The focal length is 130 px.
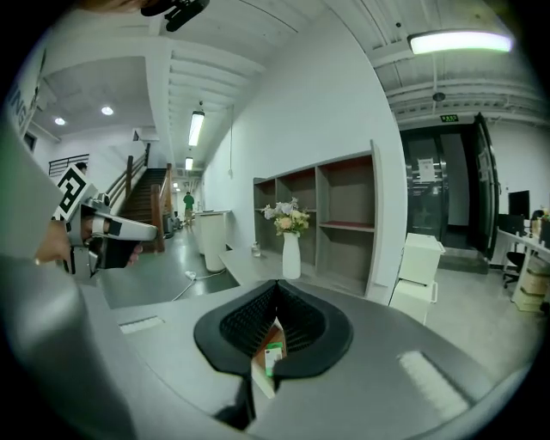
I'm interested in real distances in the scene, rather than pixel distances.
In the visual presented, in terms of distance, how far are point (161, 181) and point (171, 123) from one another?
2.420 m

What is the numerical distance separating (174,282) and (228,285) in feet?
2.064

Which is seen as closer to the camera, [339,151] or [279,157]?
[339,151]

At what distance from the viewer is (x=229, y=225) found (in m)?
2.028

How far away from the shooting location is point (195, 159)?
3.730m

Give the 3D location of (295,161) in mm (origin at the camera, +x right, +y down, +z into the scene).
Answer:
(133, -386, 826)

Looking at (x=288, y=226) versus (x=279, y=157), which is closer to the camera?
(x=288, y=226)

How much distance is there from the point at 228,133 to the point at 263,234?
6.383 feet

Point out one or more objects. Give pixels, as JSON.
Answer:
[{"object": "drawer", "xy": [259, 375]}]

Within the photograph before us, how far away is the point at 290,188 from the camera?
0.849 m

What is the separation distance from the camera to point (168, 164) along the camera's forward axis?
321.6 cm

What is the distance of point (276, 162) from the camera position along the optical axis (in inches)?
38.86

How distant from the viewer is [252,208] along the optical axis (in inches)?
53.87

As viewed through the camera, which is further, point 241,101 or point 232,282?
point 241,101

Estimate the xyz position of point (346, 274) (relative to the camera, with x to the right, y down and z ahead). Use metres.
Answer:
(0.361, 0.286, 0.578)

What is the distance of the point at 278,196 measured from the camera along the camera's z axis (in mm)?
806

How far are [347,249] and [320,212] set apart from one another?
23.0 centimetres

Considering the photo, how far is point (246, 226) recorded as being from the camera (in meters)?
1.521
